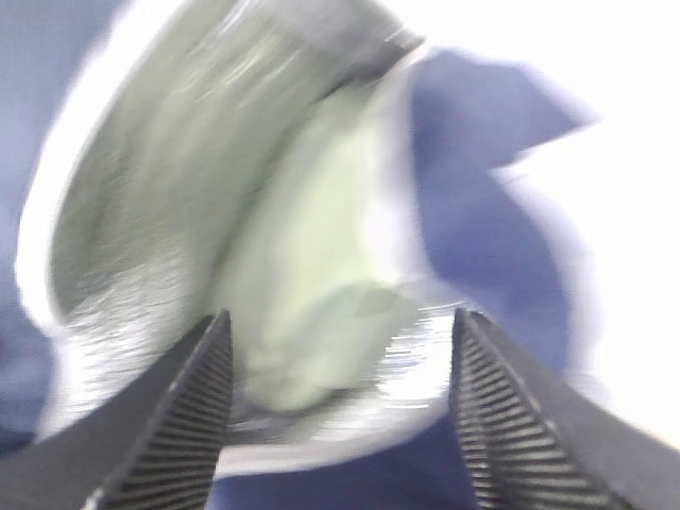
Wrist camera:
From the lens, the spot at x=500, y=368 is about 91 millimetres away.
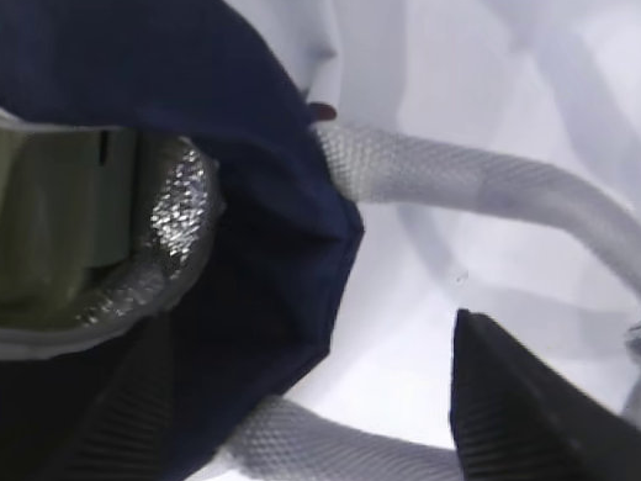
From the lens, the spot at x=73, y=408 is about 84 millimetres away.
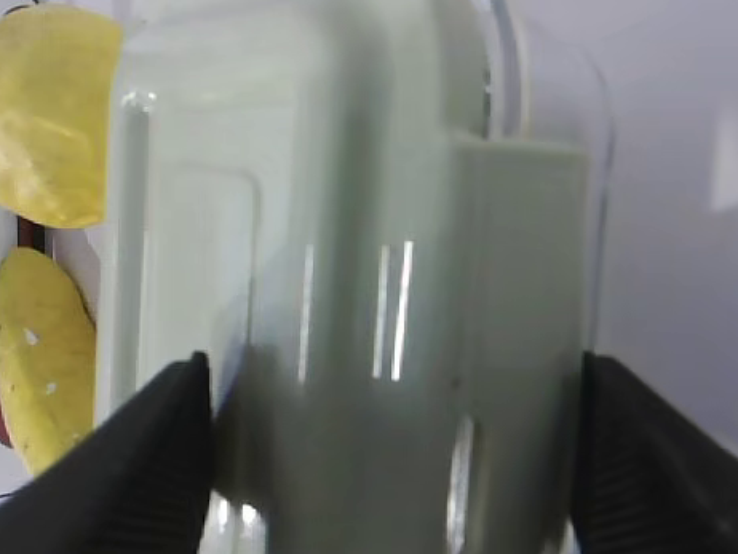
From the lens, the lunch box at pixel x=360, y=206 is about 98 millimetres away.
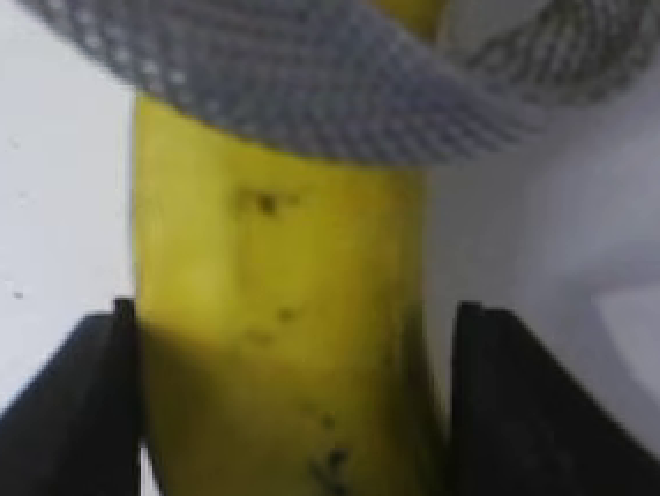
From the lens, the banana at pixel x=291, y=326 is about 107 millimetres away.
